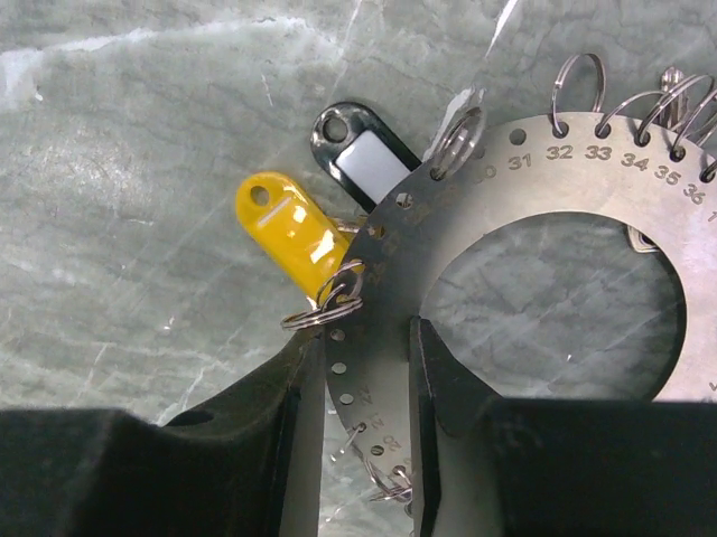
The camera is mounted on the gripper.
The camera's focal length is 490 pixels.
Who's farther from the camera here, the spot at pixel 77,285 or the spot at pixel 232,88?
a: the spot at pixel 232,88
b: the spot at pixel 77,285
Answer:
b: the spot at pixel 77,285
distance from camera to the spot at pixel 500,289?
a: 15.4 centimeters
b: 7.1 centimeters
Answer:
a: 15.4 centimeters
what's the real distance the spot at pixel 500,289 to the spot at pixel 582,39
a: 15.0 centimeters
b: 3.8 centimeters
c: 7.5 centimeters
Answer:
c: 7.5 centimeters
Give me the depth of the spot at pixel 670,252.
a: 13.8 centimeters
b: 28.2 centimeters
c: 6.8 centimeters
Answer:
a: 13.8 centimeters
From where this photo was taken, how far away is the spot at pixel 257,109?
a: 14.0 centimeters
b: 6.5 centimeters
c: 29.8 centimeters
d: 63.6 centimeters
Answer:
a: 14.0 centimeters
